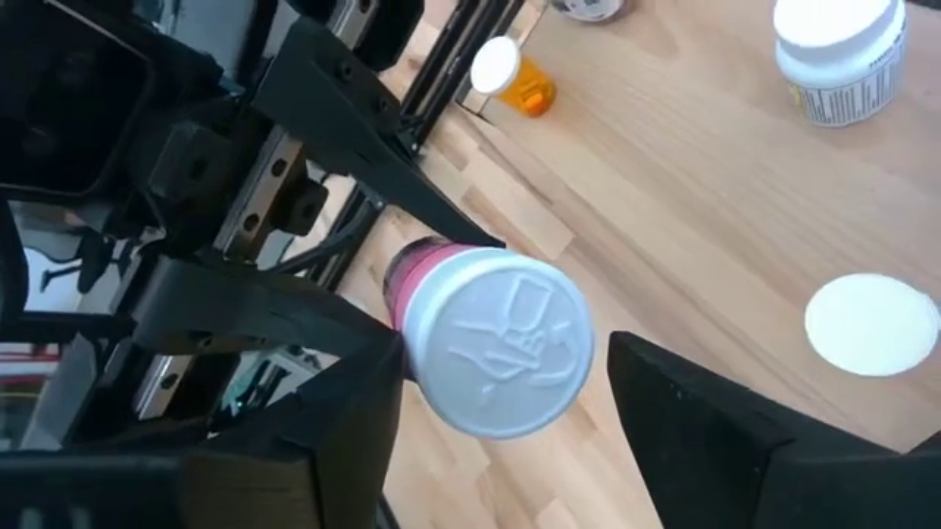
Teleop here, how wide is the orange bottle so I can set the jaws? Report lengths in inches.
1.6 in.
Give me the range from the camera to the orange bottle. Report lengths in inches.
14.5 in.
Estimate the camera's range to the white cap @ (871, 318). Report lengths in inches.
8.2 in.
